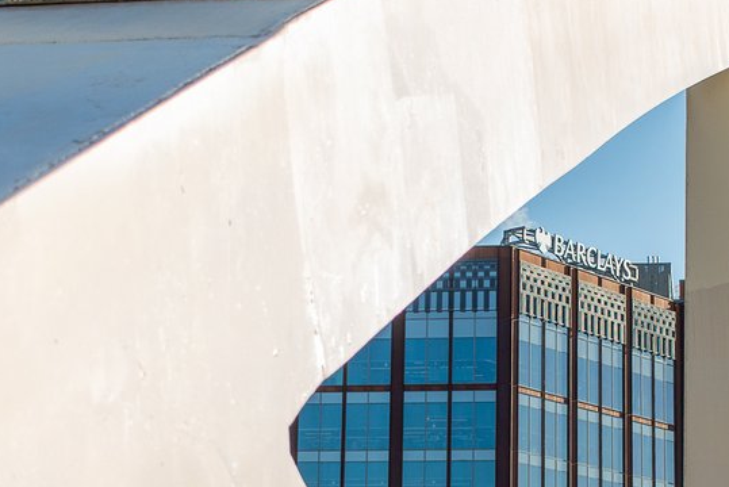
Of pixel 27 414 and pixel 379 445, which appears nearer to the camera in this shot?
pixel 27 414

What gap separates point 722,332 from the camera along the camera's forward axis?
35.5 feet

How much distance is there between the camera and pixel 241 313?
10.7 feet

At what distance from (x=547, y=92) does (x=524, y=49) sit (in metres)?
0.29

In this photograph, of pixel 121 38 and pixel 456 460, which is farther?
pixel 456 460

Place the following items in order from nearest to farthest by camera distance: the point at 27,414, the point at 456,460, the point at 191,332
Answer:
the point at 27,414
the point at 191,332
the point at 456,460

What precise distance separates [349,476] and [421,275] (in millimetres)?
44427

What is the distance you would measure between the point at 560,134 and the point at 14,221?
3.65 meters

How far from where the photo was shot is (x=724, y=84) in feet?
35.3

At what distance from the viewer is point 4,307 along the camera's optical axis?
8.52ft

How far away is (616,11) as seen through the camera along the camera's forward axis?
23.2ft

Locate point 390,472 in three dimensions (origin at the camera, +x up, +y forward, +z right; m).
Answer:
(-7.00, 48.08, 0.78)

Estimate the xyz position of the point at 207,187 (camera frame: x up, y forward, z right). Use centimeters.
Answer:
(11, 321, -31)

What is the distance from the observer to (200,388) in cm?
309

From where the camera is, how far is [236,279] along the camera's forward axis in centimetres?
328

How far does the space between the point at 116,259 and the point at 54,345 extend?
0.26 meters

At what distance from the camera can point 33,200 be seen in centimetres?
270

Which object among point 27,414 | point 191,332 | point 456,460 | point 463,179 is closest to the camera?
point 27,414

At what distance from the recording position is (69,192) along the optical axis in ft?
9.15

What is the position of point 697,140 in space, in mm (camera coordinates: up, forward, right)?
(727, 10985, 2327)

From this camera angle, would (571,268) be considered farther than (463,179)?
Yes

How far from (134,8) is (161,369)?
1.56 meters

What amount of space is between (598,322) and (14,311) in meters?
49.2
